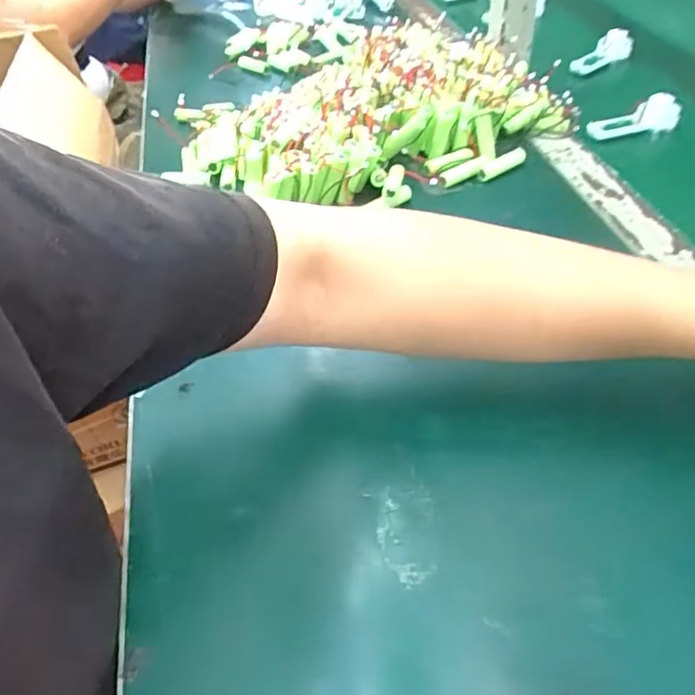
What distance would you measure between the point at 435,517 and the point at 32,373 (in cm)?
21.7

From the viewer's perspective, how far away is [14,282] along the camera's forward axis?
0.20 metres

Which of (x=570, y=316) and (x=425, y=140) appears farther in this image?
(x=425, y=140)

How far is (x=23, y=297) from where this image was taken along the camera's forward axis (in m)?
0.21

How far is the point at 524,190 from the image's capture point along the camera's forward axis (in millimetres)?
573

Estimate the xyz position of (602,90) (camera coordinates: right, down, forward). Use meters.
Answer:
(0.343, -0.345, 0.789)

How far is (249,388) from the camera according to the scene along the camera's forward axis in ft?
1.35

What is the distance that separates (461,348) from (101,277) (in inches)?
7.73

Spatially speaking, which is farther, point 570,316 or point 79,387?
point 570,316

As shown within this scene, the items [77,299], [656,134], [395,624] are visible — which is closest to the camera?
[77,299]

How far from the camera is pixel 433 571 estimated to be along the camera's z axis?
308 millimetres

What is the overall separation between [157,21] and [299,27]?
34.1 cm

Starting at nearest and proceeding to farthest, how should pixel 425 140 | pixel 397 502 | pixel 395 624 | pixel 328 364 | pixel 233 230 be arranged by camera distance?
pixel 233 230, pixel 395 624, pixel 397 502, pixel 328 364, pixel 425 140

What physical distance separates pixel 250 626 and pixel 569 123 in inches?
22.32

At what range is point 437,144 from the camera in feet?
1.88

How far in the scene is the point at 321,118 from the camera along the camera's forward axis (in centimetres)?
54.7

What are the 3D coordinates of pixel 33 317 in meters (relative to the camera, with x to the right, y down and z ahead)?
(-0.113, -0.011, 0.211)

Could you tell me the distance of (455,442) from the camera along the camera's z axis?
366 mm

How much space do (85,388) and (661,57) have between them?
85.1 cm

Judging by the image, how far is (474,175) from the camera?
55.9cm

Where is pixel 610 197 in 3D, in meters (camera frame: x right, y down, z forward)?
(0.241, -0.138, 0.538)

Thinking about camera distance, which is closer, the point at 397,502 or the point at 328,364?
the point at 397,502

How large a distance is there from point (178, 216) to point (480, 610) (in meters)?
0.24
